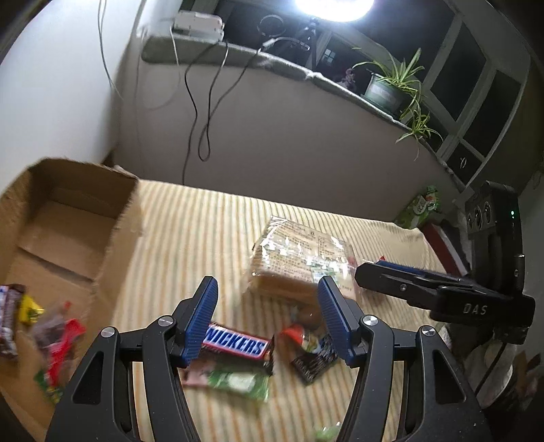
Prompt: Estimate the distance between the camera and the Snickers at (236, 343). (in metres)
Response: About 0.143m from the camera.

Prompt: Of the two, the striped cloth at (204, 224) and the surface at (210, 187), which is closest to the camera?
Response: The striped cloth at (204, 224) is closer.

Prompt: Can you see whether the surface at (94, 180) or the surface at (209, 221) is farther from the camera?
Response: I think the surface at (209, 221).

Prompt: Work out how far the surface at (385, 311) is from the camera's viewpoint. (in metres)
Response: About 0.240m.

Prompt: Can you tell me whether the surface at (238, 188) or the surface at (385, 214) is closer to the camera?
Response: The closer one is the surface at (238, 188).

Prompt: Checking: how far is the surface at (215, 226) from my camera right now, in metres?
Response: About 0.238m.

